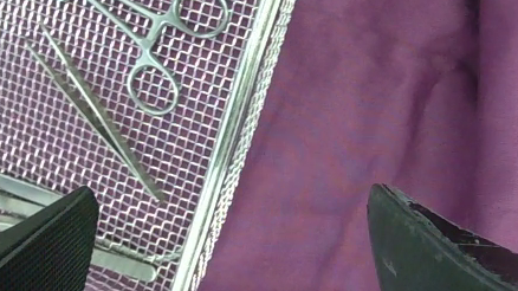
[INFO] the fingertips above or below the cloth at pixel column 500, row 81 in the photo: below
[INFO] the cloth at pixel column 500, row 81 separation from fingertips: 13.4 centimeters
